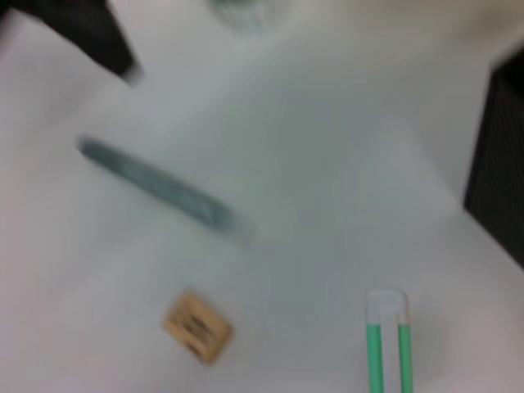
[INFO] the eraser seen at (x=197, y=328) width across: 22 millimetres.
[INFO] the eraser seen at (x=197, y=328) camera distance: 253 millimetres.
[INFO] est. length of the eraser seen at (x=197, y=328): 35 millimetres.
